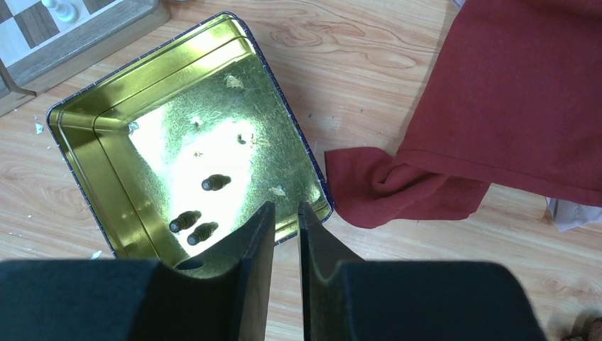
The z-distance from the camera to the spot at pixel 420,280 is 3cm.
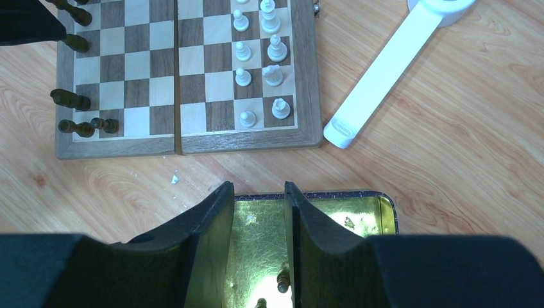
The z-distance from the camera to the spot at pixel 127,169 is 32cm.
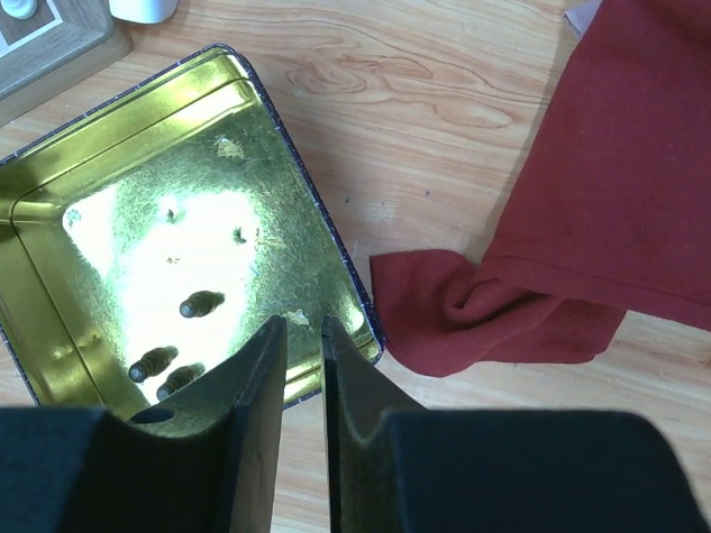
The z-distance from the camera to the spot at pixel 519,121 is 28cm.
